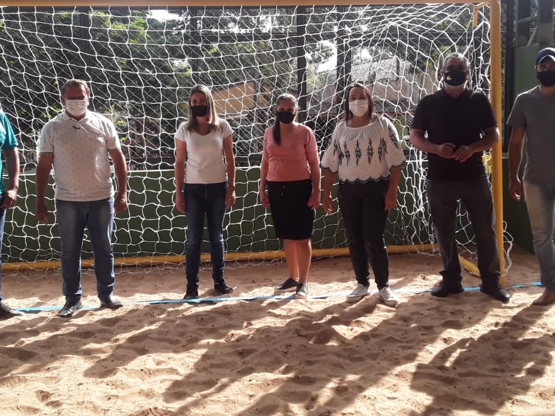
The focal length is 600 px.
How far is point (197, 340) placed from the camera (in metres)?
3.31

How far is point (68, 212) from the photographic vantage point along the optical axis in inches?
142

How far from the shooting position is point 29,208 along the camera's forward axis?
509 centimetres

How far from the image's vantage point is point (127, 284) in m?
4.68

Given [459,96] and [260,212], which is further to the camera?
[260,212]

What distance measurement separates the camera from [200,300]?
4.01m

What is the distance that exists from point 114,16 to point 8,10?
112 centimetres

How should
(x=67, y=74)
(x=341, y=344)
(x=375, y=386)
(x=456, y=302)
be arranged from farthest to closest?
1. (x=67, y=74)
2. (x=456, y=302)
3. (x=341, y=344)
4. (x=375, y=386)

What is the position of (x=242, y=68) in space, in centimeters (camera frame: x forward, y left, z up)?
(525, 31, 123)

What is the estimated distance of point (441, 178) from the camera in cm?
379

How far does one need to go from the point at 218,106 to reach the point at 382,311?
2.36 metres

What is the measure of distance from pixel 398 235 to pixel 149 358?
3103 millimetres

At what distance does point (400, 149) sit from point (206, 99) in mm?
1272

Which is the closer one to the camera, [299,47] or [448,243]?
[448,243]

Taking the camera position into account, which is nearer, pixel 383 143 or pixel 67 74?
pixel 383 143

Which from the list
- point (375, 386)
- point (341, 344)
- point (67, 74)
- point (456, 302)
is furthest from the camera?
point (67, 74)

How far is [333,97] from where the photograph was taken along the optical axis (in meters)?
5.38

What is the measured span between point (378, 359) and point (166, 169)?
3.02 m

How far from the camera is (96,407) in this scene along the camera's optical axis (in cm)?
251

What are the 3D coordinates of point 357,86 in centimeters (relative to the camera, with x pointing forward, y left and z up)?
(371, -50, 76)

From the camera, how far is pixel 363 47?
5224mm

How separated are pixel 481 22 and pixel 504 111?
1.38 metres

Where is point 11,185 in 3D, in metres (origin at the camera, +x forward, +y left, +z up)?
(3.63, 1.63, 0.14)
